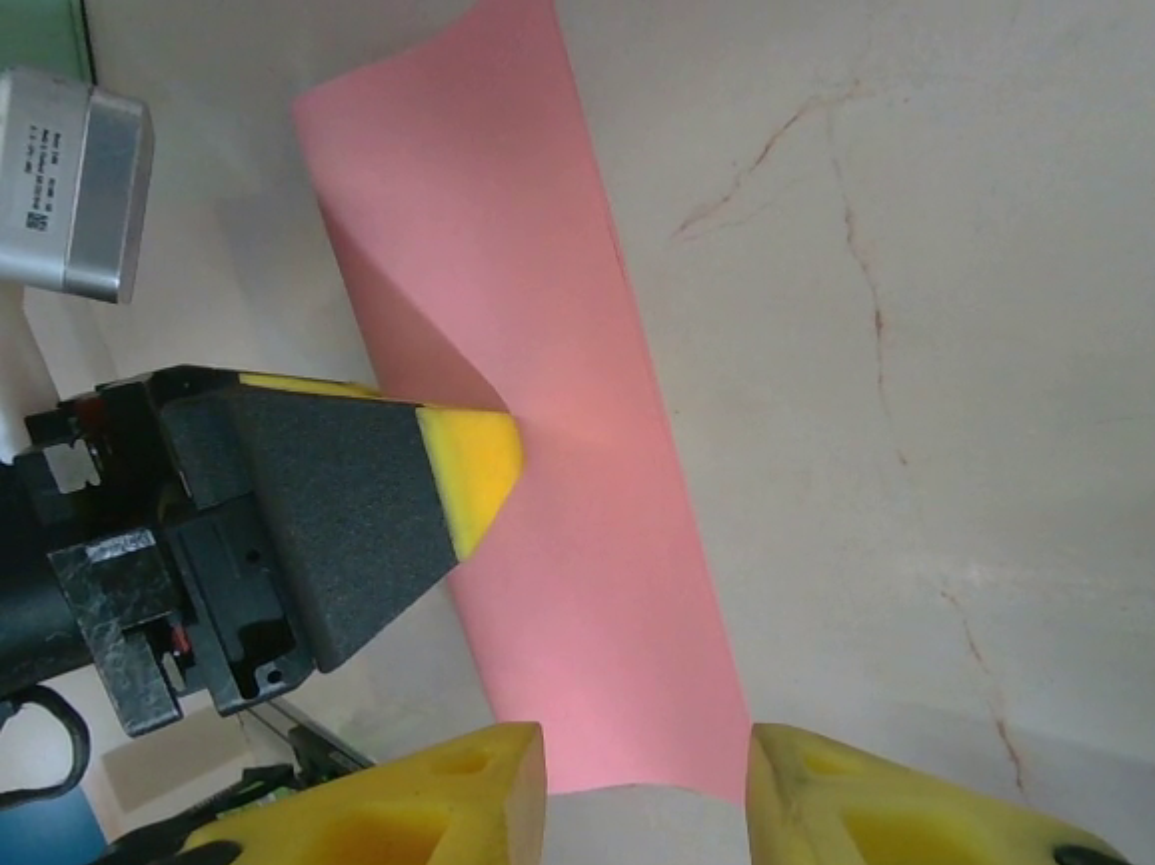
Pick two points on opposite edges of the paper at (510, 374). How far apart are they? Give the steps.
Physical size ~ 20.6 cm
Edge pixels: (419, 46), (625, 783)
Size in pixels = sqrt((625 - 419)**2 + (783 - 46)**2) = 765 px
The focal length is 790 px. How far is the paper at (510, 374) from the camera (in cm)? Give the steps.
Depth = focal length * physical size / size in pixels = 790 * 20.6 / 765 = 21.3 cm
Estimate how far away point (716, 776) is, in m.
0.199
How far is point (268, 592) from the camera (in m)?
0.158
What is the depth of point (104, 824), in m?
0.642
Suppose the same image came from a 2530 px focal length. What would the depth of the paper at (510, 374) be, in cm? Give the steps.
Depth = focal length * physical size / size in pixels = 2530 * 20.6 / 765 = 68.1 cm
